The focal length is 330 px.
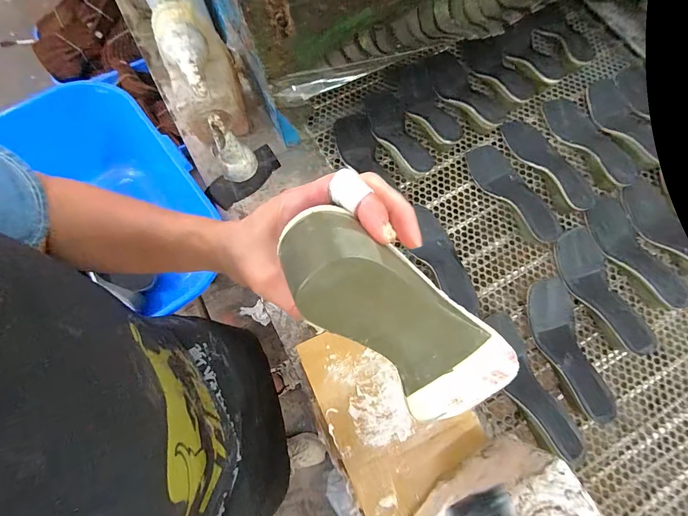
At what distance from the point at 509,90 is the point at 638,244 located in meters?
0.406

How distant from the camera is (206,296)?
1298mm

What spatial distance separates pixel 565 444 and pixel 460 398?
0.375 m

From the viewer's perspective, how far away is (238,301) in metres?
1.303

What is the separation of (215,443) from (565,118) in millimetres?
868

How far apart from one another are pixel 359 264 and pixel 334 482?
123.9 cm

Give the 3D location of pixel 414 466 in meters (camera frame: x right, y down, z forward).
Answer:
(0.095, 0.282, 0.443)

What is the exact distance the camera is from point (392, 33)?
0.585m

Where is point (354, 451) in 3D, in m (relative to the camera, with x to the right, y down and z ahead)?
(0.014, 0.268, 0.454)

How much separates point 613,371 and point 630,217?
0.294m

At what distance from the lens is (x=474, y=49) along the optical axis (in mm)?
746

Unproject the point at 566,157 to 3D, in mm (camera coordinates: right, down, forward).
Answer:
(462, -209, 682)

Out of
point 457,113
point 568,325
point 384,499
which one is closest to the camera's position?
point 384,499

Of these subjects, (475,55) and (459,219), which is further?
(475,55)

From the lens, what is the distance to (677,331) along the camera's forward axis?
0.568 meters

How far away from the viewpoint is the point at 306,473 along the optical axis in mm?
1143

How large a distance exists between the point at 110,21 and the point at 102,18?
0.139ft

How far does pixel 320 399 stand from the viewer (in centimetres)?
46.4

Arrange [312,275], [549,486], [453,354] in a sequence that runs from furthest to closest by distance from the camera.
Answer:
1. [549,486]
2. [453,354]
3. [312,275]

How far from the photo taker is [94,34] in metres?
1.519

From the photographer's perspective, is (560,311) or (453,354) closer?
(453,354)

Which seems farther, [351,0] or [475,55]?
[475,55]

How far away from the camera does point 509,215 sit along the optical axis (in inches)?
25.24
